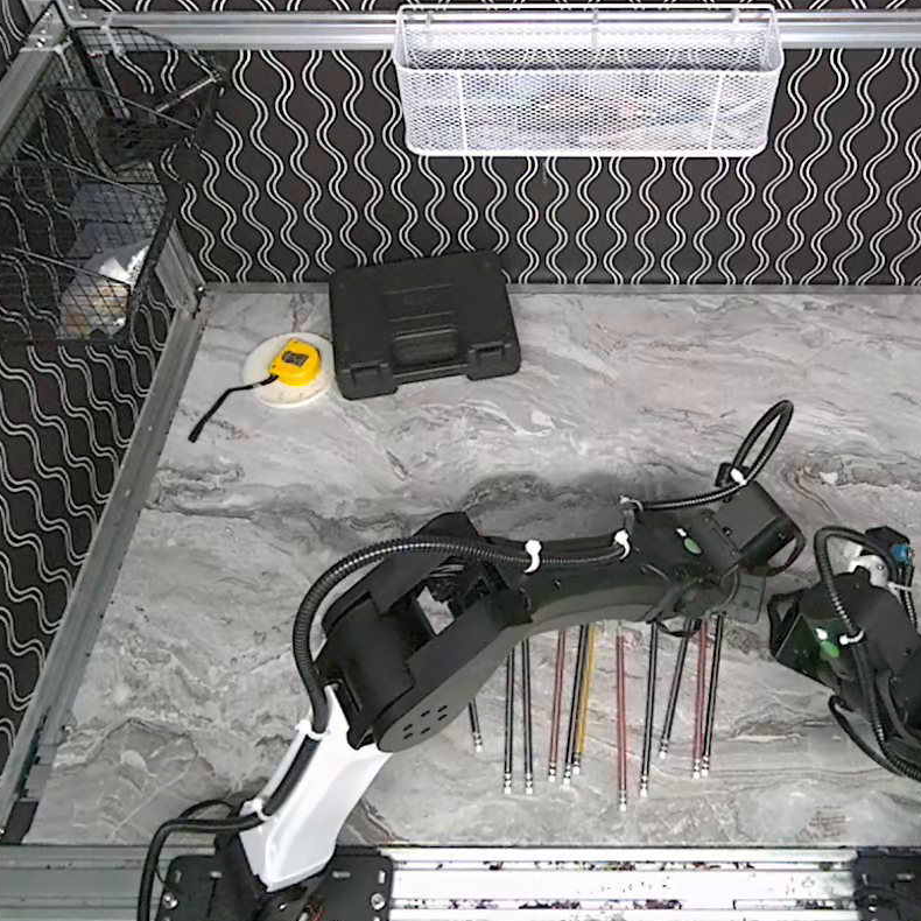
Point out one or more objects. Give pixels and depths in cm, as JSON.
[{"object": "blue pencil blue cap", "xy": [653, 659], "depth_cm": 89.7}, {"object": "black pencil purple cap", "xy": [714, 630], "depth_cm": 91.7}, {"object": "red pencil pink cap", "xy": [562, 638], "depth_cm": 91.0}, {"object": "red pencil pair", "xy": [704, 639], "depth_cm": 91.2}, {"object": "dark blue pencil", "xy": [577, 682], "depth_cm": 87.9}, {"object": "black plastic tool case", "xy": [392, 322], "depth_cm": 111.8}]
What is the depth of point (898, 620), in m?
0.623
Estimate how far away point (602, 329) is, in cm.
118.8
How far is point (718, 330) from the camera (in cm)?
118.7
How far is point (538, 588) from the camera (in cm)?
55.3
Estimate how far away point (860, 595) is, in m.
0.638
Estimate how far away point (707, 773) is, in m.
0.825
